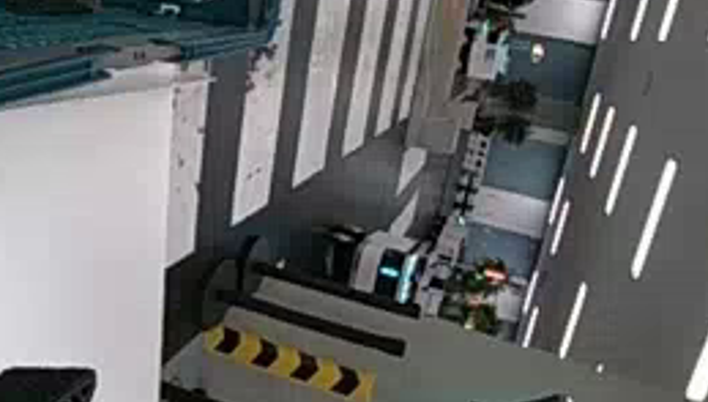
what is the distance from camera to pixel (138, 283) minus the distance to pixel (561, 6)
-12.97 m
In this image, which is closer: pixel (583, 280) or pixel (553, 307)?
pixel (583, 280)
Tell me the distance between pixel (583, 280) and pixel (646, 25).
3.88 m
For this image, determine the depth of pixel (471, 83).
9.56 m
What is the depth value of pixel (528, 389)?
2.74 m
